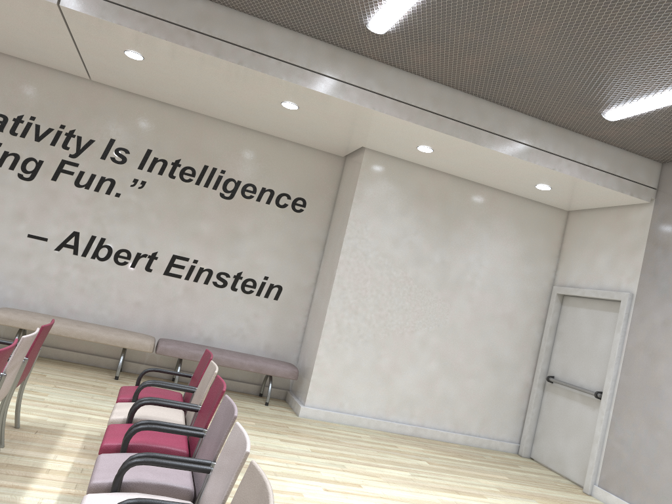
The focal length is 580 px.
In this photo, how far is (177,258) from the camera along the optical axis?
769 centimetres

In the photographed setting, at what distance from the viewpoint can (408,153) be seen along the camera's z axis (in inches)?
286

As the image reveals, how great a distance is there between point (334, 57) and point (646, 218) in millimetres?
4216

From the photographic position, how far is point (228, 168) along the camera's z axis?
25.9 feet

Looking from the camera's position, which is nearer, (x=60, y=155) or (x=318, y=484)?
(x=318, y=484)

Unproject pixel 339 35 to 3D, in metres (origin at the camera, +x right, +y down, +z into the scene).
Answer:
(0.03, -2.07, 5.55)

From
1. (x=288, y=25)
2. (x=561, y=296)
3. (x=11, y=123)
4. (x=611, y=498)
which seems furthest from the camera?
(x=561, y=296)

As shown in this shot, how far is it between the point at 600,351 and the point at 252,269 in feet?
15.1

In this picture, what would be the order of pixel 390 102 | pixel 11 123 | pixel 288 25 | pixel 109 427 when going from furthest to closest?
pixel 11 123 > pixel 390 102 > pixel 288 25 > pixel 109 427

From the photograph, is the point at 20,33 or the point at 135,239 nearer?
the point at 20,33

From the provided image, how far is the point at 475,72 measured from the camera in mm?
5671

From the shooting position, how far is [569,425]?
24.4ft

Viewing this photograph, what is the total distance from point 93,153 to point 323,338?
374cm

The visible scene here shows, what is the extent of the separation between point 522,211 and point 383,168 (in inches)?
84.8

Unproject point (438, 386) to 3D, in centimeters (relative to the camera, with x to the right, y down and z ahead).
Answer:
(138, 181, 782)

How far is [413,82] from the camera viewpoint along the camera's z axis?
6051 millimetres

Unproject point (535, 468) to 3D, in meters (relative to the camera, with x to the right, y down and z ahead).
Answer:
(2.56, 2.77, 7.45)

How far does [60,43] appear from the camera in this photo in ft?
20.2

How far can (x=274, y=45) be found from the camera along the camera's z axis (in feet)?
18.5

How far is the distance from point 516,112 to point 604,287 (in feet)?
8.60

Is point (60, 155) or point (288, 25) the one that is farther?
point (60, 155)

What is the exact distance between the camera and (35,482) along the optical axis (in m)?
3.70

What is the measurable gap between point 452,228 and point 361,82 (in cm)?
276
